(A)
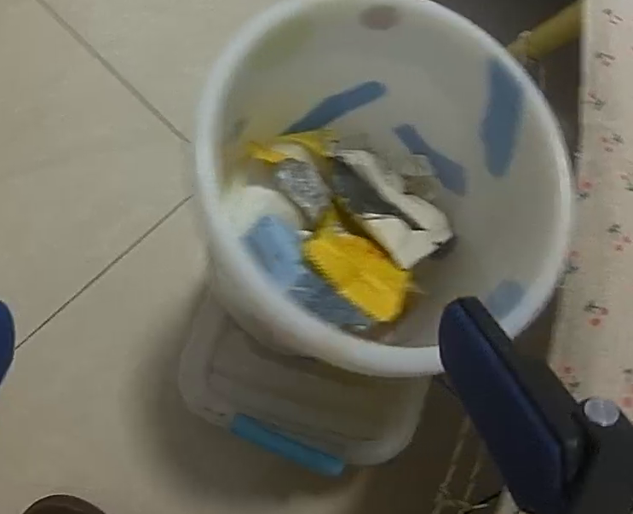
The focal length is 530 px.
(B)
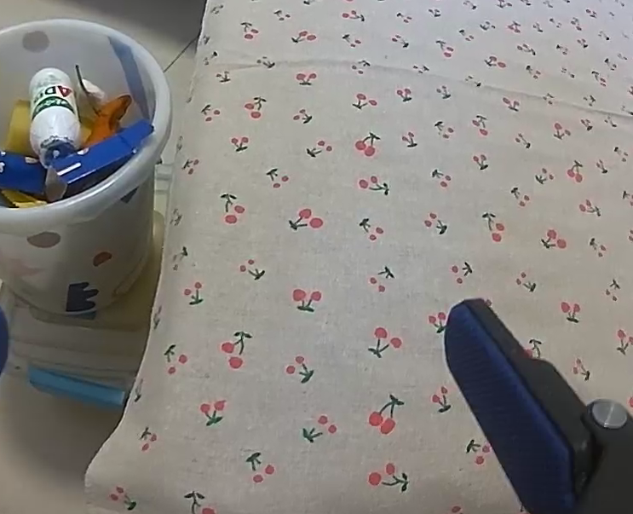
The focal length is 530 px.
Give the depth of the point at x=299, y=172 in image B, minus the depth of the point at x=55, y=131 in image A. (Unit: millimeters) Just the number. -222
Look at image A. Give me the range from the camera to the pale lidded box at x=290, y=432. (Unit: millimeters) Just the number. 358
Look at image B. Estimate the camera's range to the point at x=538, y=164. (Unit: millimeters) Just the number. 310
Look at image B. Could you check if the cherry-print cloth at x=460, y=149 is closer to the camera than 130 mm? No
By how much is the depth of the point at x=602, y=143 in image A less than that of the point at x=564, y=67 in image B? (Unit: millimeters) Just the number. 118
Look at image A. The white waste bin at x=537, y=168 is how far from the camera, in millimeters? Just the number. 255
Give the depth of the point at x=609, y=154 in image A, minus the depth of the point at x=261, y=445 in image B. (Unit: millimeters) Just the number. 44
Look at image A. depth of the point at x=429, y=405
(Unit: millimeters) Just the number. 520
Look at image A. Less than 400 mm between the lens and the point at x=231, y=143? Yes
